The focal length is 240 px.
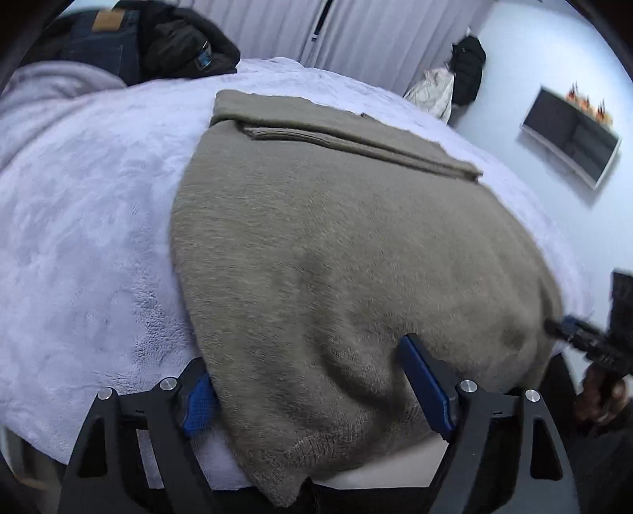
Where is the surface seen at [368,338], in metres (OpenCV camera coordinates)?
(0.021, 0.028, 0.097)

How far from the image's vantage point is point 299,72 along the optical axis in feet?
2.278

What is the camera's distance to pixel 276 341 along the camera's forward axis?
0.085 meters

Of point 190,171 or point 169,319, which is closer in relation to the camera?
point 169,319

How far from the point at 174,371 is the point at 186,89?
52.1cm

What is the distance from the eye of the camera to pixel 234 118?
20.7cm

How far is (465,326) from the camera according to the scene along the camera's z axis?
116 millimetres

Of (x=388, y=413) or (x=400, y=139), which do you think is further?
(x=400, y=139)

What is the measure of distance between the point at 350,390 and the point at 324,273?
5.1 cm

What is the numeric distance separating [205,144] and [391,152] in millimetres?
196

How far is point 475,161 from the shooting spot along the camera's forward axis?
45.2cm

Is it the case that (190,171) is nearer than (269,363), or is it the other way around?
(269,363)

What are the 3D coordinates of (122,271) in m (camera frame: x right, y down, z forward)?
(-0.094, 0.000, 0.090)

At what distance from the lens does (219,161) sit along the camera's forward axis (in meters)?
0.150

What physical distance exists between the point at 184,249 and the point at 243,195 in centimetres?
4.9

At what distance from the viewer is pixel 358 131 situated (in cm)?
24.8

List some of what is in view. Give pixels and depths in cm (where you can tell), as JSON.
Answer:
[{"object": "bed", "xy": [87, 222]}, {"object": "taupe sweater", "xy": [336, 245], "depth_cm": 12.1}]

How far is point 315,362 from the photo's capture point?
86mm
